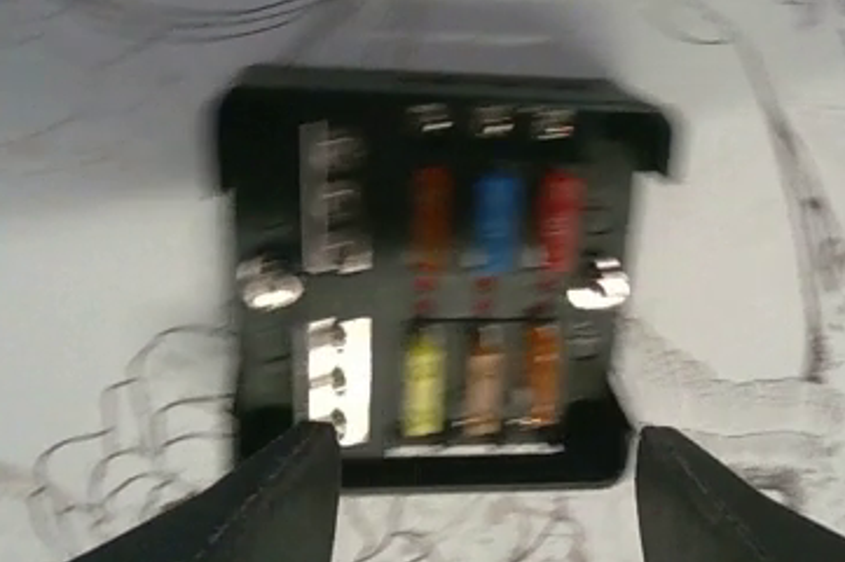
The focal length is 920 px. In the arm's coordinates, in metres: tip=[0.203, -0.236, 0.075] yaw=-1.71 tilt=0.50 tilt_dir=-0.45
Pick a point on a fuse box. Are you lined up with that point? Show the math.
Fuse box: at (429, 268)
Going straight down, the gripper lands at: (428, 331)
Gap right in the image ≈ 0.001 m
Gap up in the image ≈ 0.013 m
Image right, in the arm's axes = (cos(yaw), sin(yaw)) = (cos(-1.71), sin(-1.71)) = (-0.139, -0.990)
Image up, in the arm's axes = (-sin(yaw), cos(yaw)) = (0.990, -0.139)
Move = gap right · image right + gap up · image up = 0.001 · (-0.139, -0.990) + 0.013 · (0.990, -0.139) = (0.013, -0.003) m
Target = tip + move = (0.203, -0.236) + (0.013, -0.003) = (0.216, -0.239) m
Length of the move = √(0.013² + (-0.003)²) = 0.013 m
Lined up (within 0.02 m)? 0.013 < 0.02, so yes
